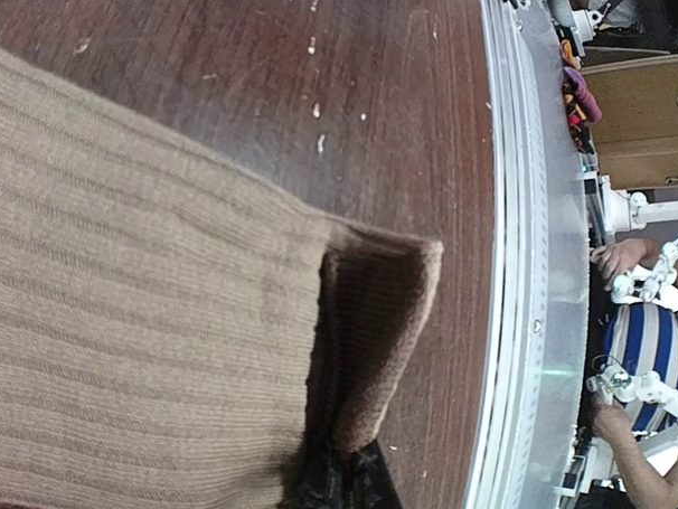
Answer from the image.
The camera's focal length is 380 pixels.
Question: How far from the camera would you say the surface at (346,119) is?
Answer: 11.0 cm

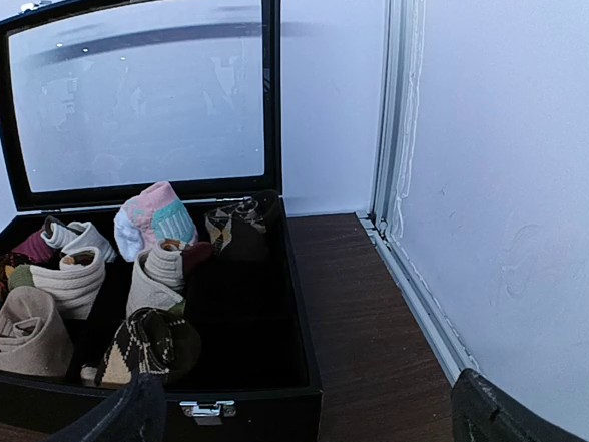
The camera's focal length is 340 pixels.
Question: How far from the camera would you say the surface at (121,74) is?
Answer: 32.1 cm

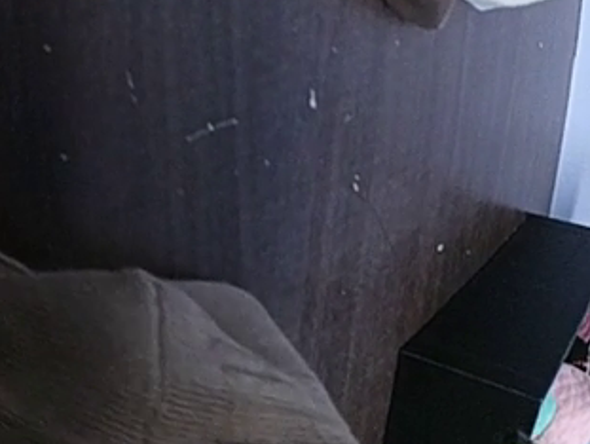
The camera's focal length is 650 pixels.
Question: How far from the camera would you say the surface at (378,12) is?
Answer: 21.2 cm

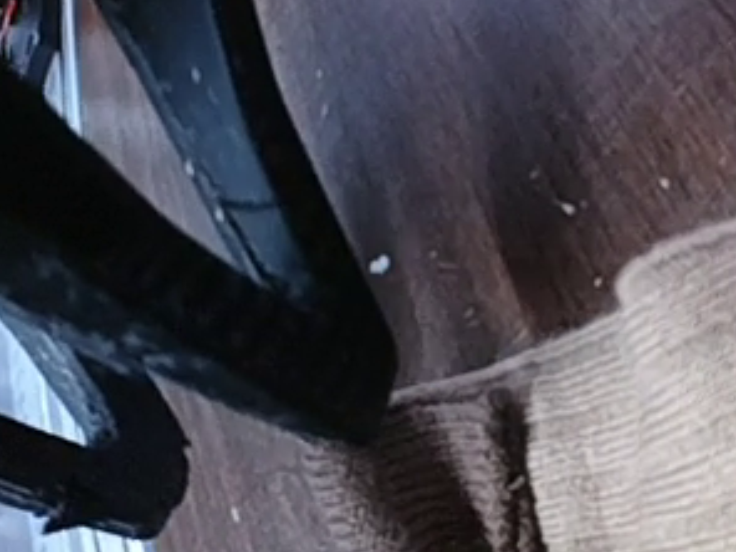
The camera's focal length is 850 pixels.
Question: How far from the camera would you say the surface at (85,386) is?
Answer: 11.1 cm

